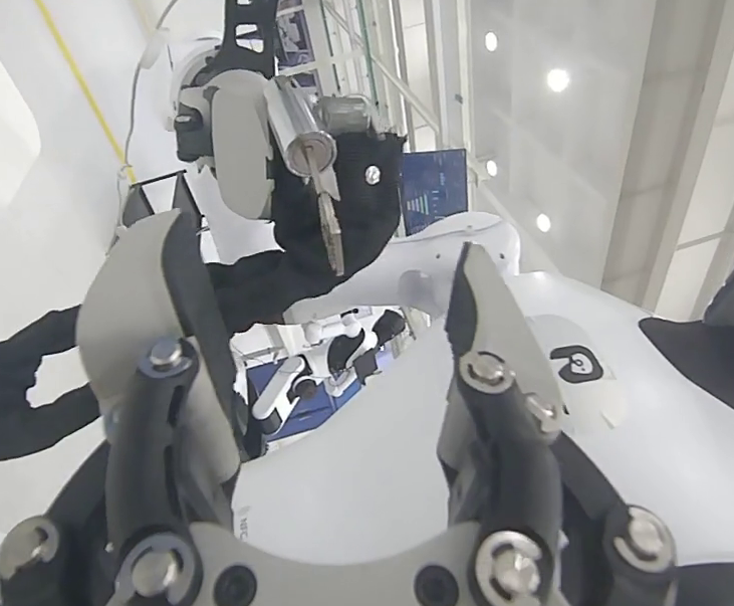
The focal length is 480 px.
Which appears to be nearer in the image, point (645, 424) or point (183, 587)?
point (183, 587)

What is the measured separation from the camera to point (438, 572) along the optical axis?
0.07 metres

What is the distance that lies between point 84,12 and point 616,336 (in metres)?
3.58

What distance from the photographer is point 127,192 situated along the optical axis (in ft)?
9.21

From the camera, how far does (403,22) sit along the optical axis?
5.58 m

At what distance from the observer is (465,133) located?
5803mm

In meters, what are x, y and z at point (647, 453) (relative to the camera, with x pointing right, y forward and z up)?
(0.174, 0.315, -0.093)

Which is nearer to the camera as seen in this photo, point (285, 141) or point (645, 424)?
point (285, 141)

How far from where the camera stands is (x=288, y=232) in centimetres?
21.4

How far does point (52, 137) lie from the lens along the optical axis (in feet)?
6.85

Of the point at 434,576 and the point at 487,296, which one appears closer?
the point at 434,576

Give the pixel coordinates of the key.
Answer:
[331,219]

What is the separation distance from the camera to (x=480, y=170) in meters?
6.00

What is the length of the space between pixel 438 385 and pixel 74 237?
2.22 metres

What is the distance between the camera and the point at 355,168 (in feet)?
0.60

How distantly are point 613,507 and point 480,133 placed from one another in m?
6.38

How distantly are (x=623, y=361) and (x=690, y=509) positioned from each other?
0.10 meters

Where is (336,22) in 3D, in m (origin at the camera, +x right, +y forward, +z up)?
(-0.375, 5.859, 3.635)
